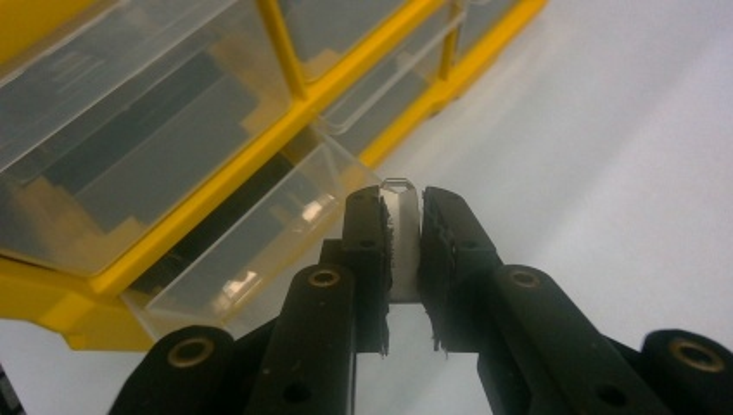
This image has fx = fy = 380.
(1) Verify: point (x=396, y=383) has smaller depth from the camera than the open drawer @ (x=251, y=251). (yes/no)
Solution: No.
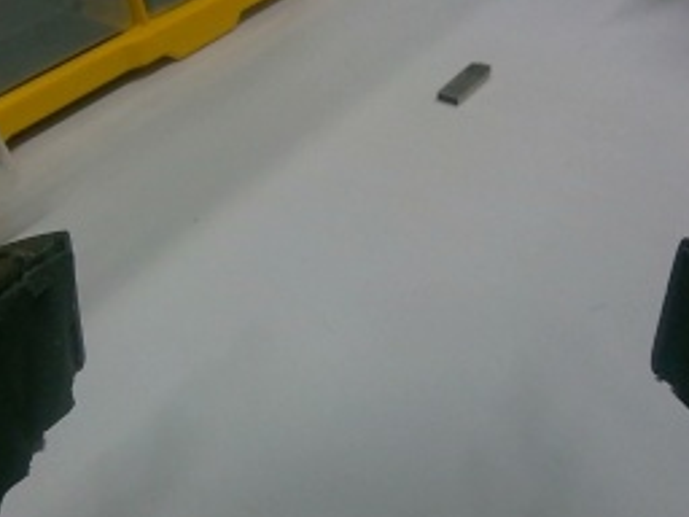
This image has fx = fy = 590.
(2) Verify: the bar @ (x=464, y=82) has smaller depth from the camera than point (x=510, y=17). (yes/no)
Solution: Yes.
